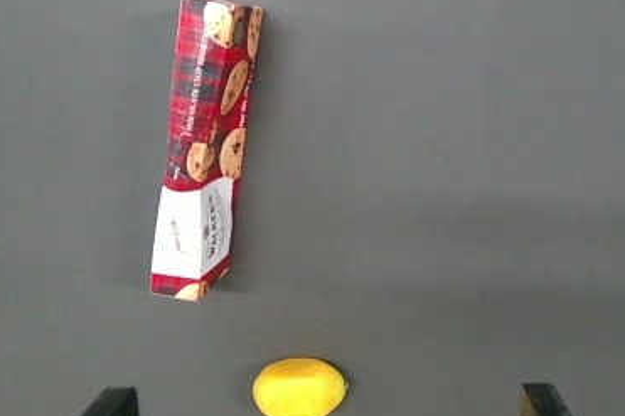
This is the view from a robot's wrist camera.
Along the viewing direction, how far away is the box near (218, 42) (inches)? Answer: 18.2 inches.
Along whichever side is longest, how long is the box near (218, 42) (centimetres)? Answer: 22.4 centimetres.
